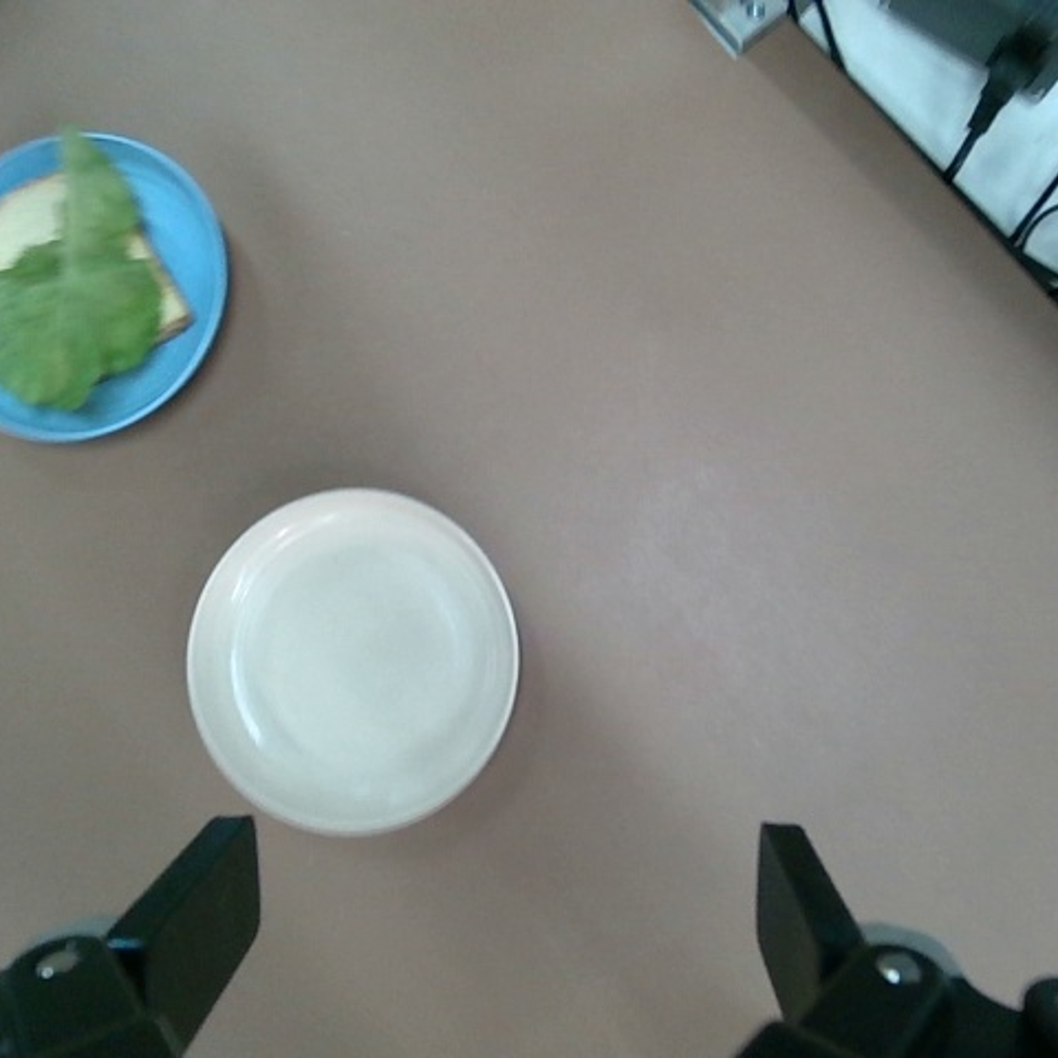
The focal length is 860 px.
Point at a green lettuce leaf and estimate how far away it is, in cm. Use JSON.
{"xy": [69, 318], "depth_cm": 51.6}
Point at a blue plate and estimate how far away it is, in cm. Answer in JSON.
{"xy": [181, 225], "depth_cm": 53.9}
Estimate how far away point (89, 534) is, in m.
0.539
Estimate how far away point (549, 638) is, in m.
0.514
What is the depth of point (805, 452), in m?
0.515
